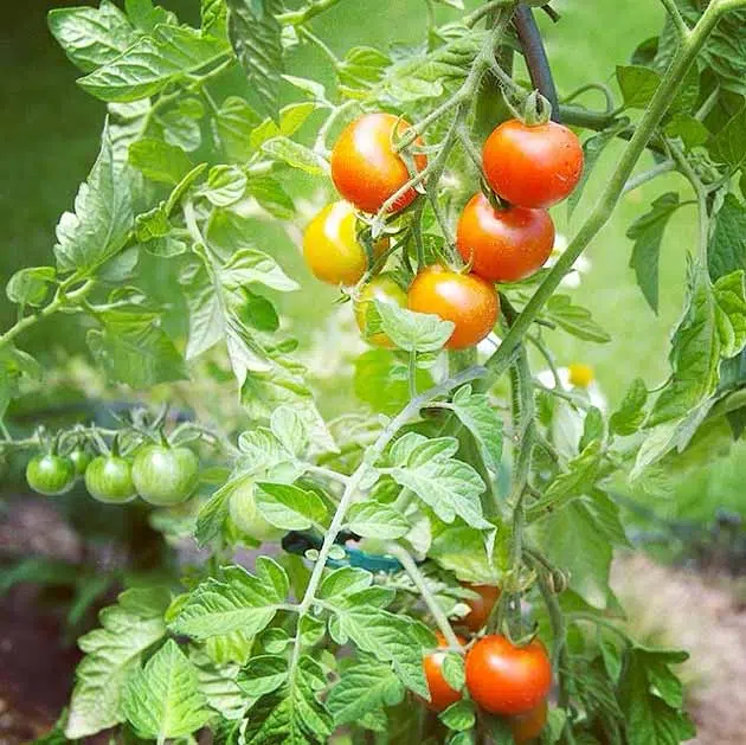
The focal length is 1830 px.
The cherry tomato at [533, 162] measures 3 centimetres across.
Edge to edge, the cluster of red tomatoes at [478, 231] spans 9 centimetres.
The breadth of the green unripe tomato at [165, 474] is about 2 centimetres.
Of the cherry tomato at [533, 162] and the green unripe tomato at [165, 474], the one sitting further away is the green unripe tomato.
